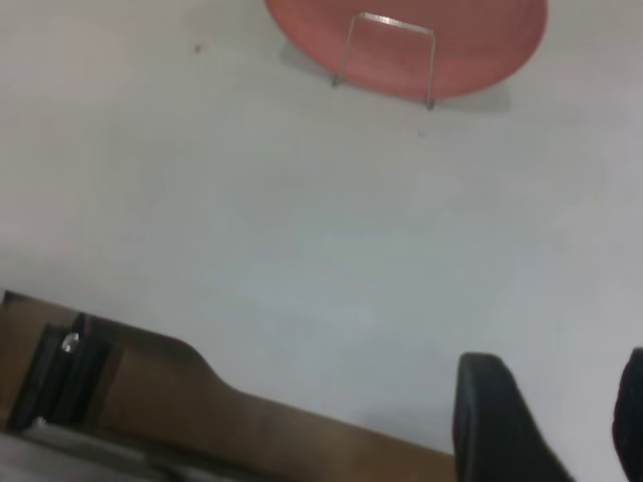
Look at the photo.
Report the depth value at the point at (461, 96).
The point at (461, 96) sits 52.6 cm from the camera.
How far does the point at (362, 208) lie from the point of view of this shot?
Relative to the camera, the point at (362, 208) sits at a depth of 50.8 cm.
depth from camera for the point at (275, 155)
The distance from the camera to the point at (275, 155) comes out to 52.2 cm.
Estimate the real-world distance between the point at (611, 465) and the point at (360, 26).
The point at (611, 465) and the point at (360, 26) sit about 39.7 cm from each other.
